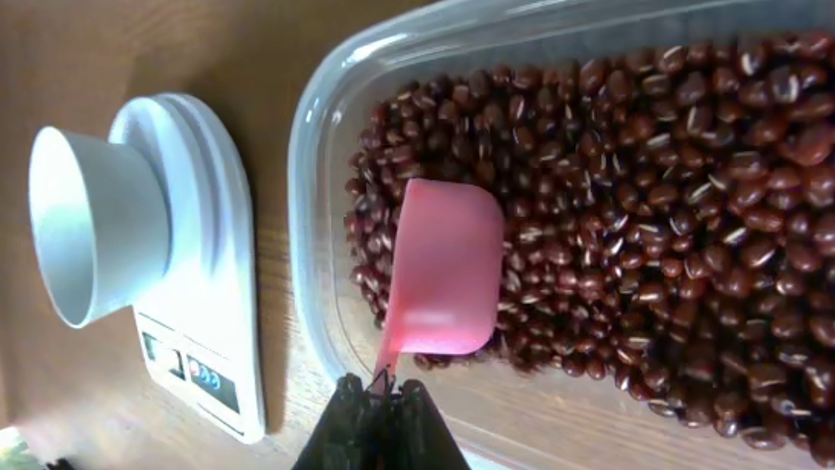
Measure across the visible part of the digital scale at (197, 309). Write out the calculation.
Physical size ≈ 22.4 cm
Edge pixels: (168, 93), (217, 424)
Size in pixels = √((217 − 168)² + (424 − 93)²) = 335 px
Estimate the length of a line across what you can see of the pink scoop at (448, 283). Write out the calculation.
Physical size ≈ 2.7 cm
Edge pixels: (393, 275), (498, 291)
Size in pixels = √((498 − 393)² + (291 − 275)²) = 106 px
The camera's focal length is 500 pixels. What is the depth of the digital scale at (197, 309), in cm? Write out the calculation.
Distance = focal length × physical size ÷ size in pixels = 500 × 22.4 ÷ 335 = 33.4 cm
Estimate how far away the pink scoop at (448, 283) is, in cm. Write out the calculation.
Distance = focal length × physical size ÷ size in pixels = 500 × 2.7 ÷ 106 = 12.7 cm
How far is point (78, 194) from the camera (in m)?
0.342
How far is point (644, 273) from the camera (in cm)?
13.2
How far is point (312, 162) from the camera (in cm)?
15.6
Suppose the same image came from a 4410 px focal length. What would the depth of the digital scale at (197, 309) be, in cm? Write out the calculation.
Distance = focal length × physical size ÷ size in pixels = 4410 × 22.4 ÷ 335 = 294.9 cm
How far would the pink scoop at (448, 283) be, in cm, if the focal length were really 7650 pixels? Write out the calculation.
Distance = focal length × physical size ÷ size in pixels = 7650 × 2.7 ÷ 106 = 194.9 cm
